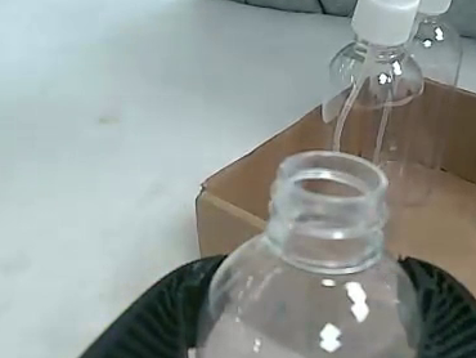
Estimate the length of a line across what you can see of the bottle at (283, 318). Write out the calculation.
True size ≈ 4.2 cm
Edges: (200, 318), (418, 318)
Size in the image = 418 - 200 = 218 px
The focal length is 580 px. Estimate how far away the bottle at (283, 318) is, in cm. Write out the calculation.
Distance from the camera = focal length · true size / size in the image = 580 · 4.2 / 218 = 11.2 cm
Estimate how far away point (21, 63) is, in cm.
46.1
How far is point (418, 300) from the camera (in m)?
0.116
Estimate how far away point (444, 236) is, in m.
0.334
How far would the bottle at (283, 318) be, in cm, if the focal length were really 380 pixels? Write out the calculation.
Distance from the camera = focal length · true size / size in the image = 380 · 4.2 / 218 = 7.3 cm
